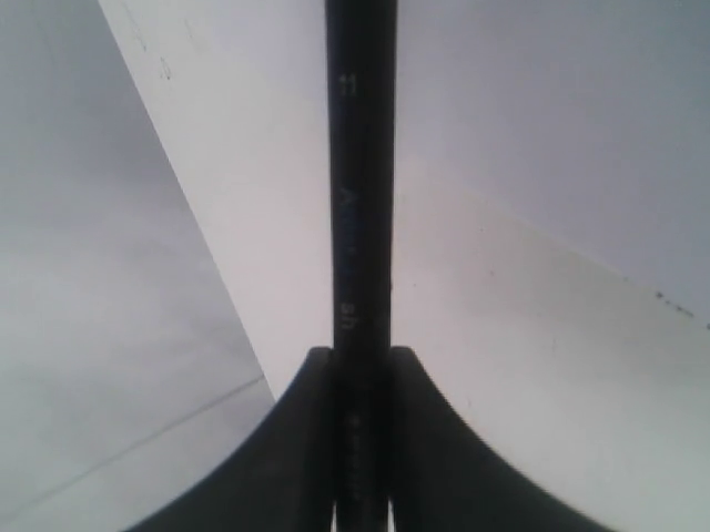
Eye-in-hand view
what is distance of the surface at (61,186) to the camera 12 inches
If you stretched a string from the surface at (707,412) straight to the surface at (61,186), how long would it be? 12 inches
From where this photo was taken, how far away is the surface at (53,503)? 11 inches
